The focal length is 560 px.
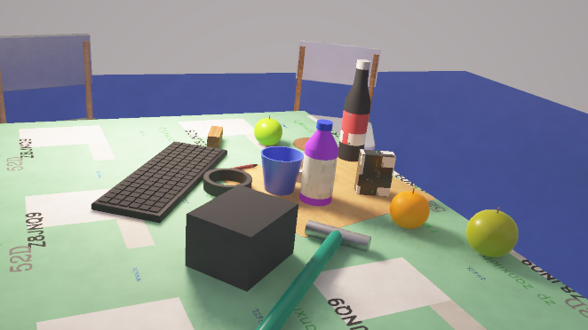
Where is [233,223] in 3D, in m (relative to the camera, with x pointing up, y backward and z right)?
(-0.083, -0.800, -0.087)

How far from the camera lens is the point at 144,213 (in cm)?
96.2

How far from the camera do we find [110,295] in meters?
0.760

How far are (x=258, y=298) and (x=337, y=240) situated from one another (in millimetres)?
189

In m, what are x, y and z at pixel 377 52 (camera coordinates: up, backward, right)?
(0.573, -2.911, 0.424)

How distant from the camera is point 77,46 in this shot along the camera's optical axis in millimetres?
2518

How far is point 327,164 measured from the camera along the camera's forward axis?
105.5cm

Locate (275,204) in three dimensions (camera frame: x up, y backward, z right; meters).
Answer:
(-0.061, -0.870, -0.028)

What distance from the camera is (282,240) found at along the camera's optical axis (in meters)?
0.860

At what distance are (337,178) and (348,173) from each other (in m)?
0.046

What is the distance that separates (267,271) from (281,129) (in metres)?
0.571

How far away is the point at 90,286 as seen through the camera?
774 millimetres

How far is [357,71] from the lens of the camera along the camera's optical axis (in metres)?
1.270

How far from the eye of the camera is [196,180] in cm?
111.2

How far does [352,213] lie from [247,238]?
0.347 m

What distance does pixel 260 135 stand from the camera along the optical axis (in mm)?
1345

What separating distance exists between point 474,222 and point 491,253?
5.8cm

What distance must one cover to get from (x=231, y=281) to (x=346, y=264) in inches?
7.70
